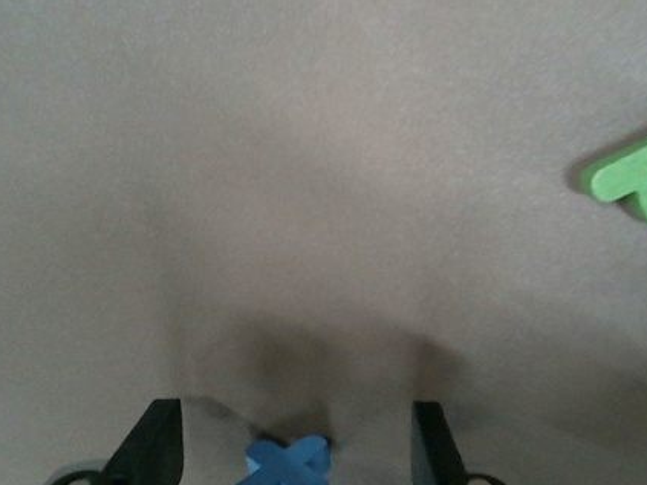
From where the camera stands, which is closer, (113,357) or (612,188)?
(612,188)

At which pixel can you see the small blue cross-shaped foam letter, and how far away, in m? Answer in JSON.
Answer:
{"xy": [285, 481], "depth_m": 0.146}

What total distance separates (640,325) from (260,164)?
104 mm

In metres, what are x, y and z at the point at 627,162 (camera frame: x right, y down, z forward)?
(0.069, -0.018, 0.133)

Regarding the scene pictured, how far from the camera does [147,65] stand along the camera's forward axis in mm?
140

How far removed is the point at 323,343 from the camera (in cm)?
15.5

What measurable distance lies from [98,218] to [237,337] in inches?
1.84

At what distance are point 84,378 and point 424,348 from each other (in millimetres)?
91

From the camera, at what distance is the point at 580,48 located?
0.440 ft

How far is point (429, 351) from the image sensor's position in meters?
0.15

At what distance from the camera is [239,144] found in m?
0.14

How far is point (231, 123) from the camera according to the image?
14.3 centimetres

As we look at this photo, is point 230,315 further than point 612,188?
Yes

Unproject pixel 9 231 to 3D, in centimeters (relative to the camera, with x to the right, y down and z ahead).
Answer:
(-8.0, -0.3, 15.2)

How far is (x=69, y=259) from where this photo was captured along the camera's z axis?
0.502 feet

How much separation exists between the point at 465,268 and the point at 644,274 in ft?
0.15

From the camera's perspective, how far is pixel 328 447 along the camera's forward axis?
15.9cm
